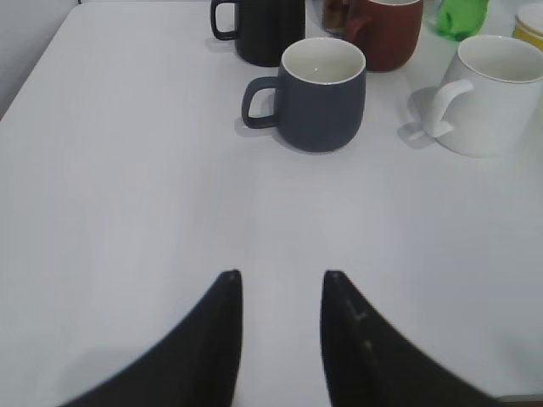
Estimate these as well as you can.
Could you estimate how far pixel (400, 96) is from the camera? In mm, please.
Approx. 478 millimetres.
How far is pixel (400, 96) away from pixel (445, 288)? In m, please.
Approx. 0.244 metres.
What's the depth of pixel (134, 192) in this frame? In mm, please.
Approx. 379 millimetres.
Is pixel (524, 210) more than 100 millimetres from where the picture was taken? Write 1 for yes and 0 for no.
1
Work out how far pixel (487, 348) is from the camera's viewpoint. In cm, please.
Approx. 28.7 centimetres.
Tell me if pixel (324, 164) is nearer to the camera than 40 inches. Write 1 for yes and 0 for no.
1
